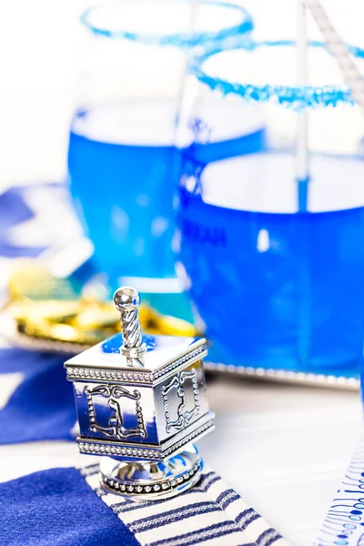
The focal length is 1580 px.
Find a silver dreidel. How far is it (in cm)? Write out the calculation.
Pixel: (141, 407)
Edges: (125, 287), (154, 498)
Apparent size = sqrt((154 - 125)^2 + (498 - 287)^2) = 213 px
Physical size: about 8.0 cm
Distance = focal length * physical size / apparent size = 1580 * 8.0 / 213 = 59.3 cm
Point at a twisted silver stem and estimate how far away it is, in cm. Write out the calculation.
Pixel: (129, 318)
Edges: (125, 287), (132, 355)
Apparent size = sqrt((132 - 125)^2 + (355 - 287)^2) = 68 px
Physical size: about 2.6 cm
Distance = focal length * physical size / apparent size = 1580 * 2.6 / 68 = 60.4 cm
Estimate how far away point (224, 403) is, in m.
0.678
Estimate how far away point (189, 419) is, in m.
0.610
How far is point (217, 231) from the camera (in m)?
0.666
